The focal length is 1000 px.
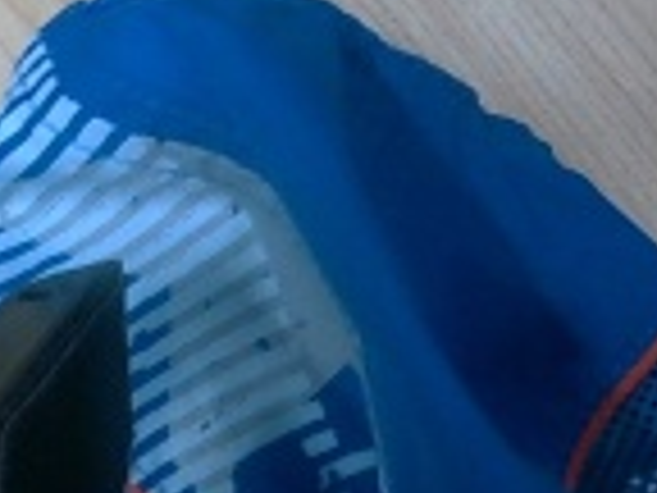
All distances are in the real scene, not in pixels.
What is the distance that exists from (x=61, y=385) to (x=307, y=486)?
49mm

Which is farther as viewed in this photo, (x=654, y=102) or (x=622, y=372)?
(x=654, y=102)

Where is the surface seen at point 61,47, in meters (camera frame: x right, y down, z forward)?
(-0.029, -0.022, 0.110)

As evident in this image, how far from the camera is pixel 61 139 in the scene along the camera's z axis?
0.111 m

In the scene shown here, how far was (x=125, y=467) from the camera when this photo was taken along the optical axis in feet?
0.389

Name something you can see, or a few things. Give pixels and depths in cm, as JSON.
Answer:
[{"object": "cap", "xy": [289, 134], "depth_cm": 10.3}]

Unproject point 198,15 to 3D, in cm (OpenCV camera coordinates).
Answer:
(-1.3, -2.3, 10.2)

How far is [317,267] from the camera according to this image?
10.9 centimetres

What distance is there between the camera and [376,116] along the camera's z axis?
0.357ft

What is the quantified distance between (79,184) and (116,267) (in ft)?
0.034

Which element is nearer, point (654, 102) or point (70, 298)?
point (70, 298)

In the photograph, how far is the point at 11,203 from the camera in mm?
119

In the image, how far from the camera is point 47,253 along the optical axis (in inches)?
4.68

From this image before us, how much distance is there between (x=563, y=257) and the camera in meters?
0.123

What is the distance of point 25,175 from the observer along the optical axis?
0.380 ft

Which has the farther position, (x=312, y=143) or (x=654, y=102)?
(x=654, y=102)

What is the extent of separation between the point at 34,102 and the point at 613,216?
7.4 cm
